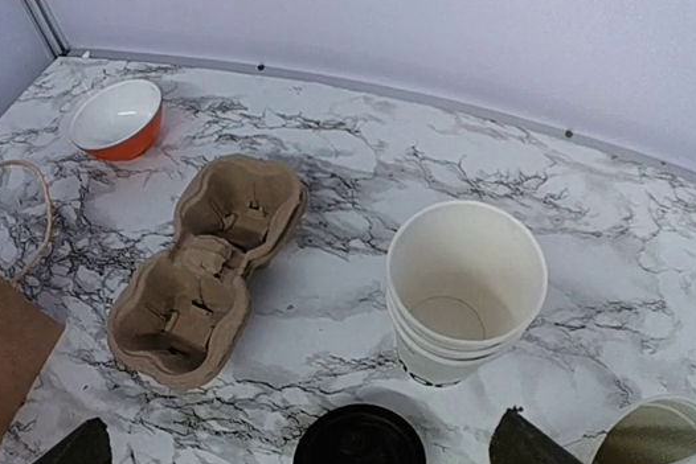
Q1. Which side edge of the image does the white paper cup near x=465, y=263 manage to be nearer to than the black lid, left or right?
A1. right

Q2. Printed on a clear overhead transparency and flipped over, which side of the white paper cup would the black lid show up on, right or left?
A2. right

